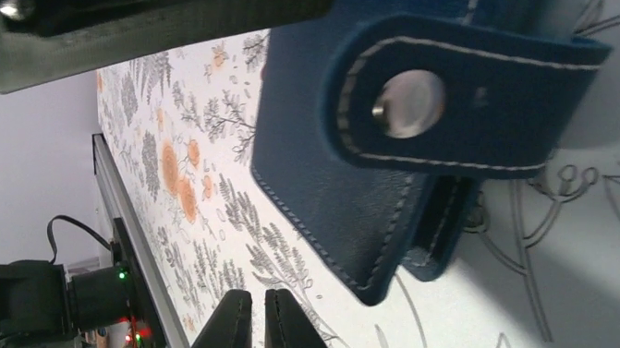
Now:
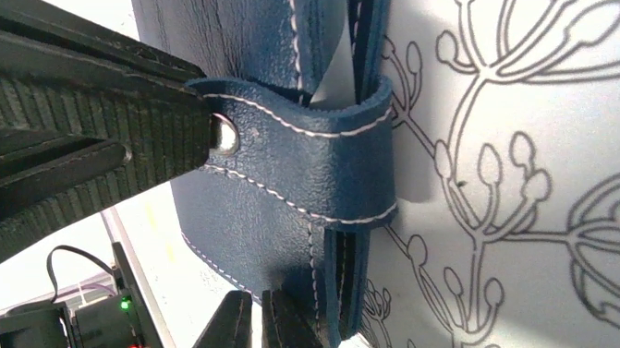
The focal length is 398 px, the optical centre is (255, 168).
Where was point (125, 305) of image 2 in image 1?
[122, 275]
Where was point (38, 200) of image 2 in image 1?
[179, 6]
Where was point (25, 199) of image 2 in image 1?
[167, 6]
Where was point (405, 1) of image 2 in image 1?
out of view
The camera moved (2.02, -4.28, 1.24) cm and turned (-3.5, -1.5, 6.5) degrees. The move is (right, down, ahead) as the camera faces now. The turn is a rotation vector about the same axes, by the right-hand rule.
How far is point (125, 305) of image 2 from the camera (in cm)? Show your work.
Match in image 1: (122, 275)
Lens distortion: small
With the camera's turn undone = (122, 275) rotated by (3.5, 1.5, -6.5) degrees = (147, 262)
Shift in y = 262 − 305 = -43 px
Pixels from centre = 262 − 168 = 94 px
Depth = (focal length × move down − pixels from centre × move ahead) ÷ shift = (398 × (-4.28) − 94 × 1.24) ÷ (-43) = (-1703.44 − 116.56) ÷ (-43) = -1820 ÷ (-43) = 42.3 cm
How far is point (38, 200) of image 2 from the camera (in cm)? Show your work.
Match in image 1: (179, 6)
Lens distortion: small
With the camera's turn undone = (179, 6) rotated by (3.5, 1.5, -6.5) degrees = (168, -13)
Shift in y = -13 − 200 = -213 px
Pixels from centre = -13 − 168 = -181 px
Depth = (focal length × move down − pixels from centre × move ahead) ÷ shift = (398 × (-4.28) − (-181) × 1.24) ÷ (-213) = (-1703.44 − (-224.44)) ÷ (-213) = -1479 ÷ (-213) = 6.9 cm
